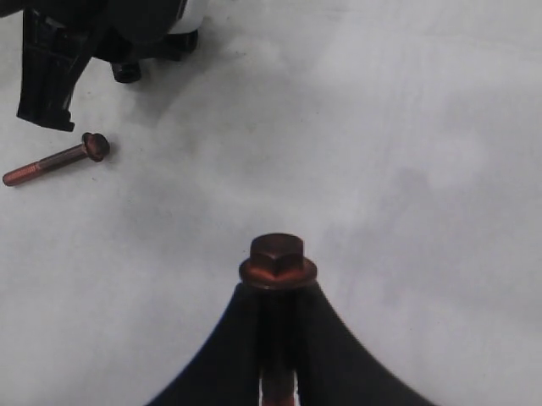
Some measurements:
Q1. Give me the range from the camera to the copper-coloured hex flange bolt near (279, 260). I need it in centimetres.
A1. Looks like 9.5 cm.

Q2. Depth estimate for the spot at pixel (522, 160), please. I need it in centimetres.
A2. It's about 25.1 cm away.

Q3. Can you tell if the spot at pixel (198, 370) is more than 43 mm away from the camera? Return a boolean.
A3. True

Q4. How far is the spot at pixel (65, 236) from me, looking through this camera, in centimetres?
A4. About 27.5 cm.

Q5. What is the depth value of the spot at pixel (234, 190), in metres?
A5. It's about 0.269 m away.

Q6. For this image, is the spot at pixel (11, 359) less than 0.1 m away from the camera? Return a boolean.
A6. False

